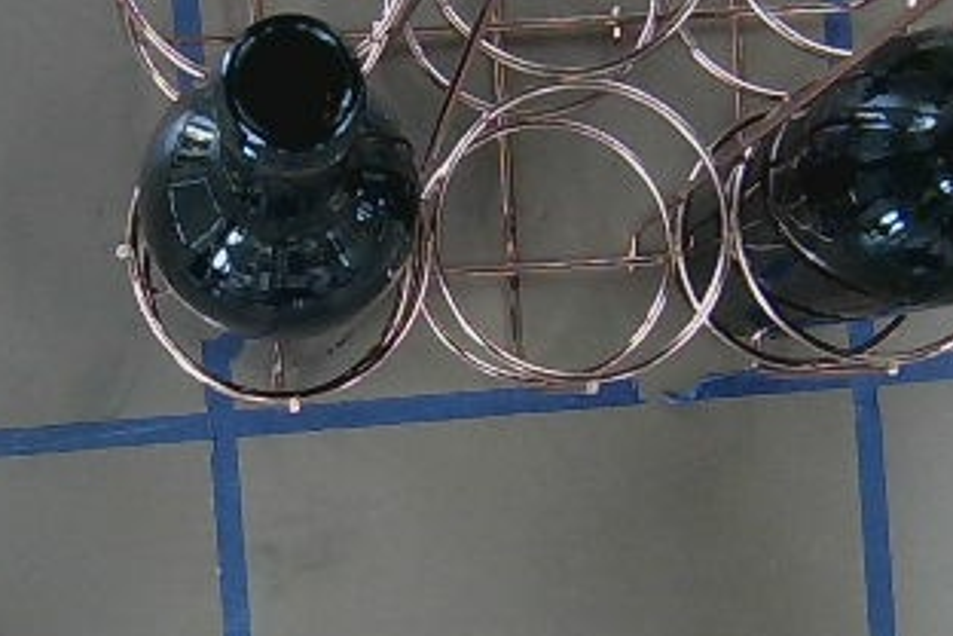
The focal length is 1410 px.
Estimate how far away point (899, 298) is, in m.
0.37
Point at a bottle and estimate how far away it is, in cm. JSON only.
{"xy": [279, 178], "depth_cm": 28.2}
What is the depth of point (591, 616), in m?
0.52
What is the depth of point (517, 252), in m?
0.52
